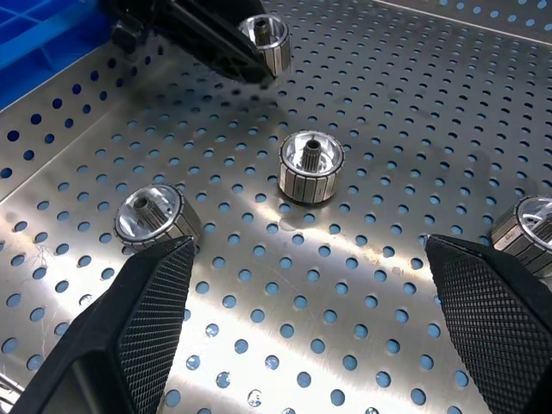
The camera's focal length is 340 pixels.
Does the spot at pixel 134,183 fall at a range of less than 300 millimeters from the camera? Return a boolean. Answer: true
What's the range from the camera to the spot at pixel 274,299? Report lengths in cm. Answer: approximately 18.3 centimeters
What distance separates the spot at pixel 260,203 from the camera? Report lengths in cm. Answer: approximately 21.7 centimeters
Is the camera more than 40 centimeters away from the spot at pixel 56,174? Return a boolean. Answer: false
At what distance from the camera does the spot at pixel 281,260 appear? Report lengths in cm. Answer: approximately 19.7 centimeters
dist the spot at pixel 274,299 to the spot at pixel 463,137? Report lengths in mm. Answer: approximately 195 millimeters
